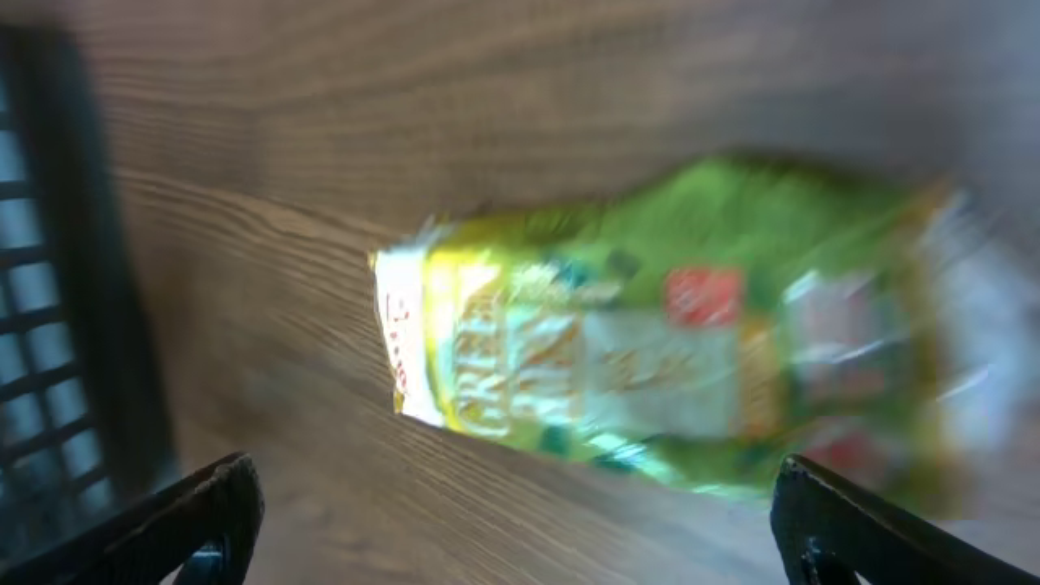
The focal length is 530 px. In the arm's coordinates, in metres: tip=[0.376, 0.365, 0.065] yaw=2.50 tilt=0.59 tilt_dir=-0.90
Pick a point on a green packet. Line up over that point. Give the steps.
Green packet: pixel (670, 333)
Spot straight below the gripper: (626, 377)
Offset right in the image ≈ 0.010 m
Offset up in the image ≈ 0.014 m
Image right, in the arm's axes = (cos(yaw), sin(yaw)) = (cos(2.50), sin(2.50)) = (-0.801, 0.598)
Image up, in the arm's axes = (-sin(yaw), cos(yaw)) = (-0.598, -0.801)
Move = offset right × image right + offset up × image up = 0.010 × (-0.801, 0.598) + 0.014 × (-0.598, -0.801) = (-0.016, -0.005) m
Goal = tip + move = (0.376, 0.365) + (-0.016, -0.005) = (0.360, 0.360) m
Distance to move = √((-0.016)² + (-0.005)²) = 0.017 m
Lined up to begin with (within 0.02 m)? 0.017 < 0.02, so yes
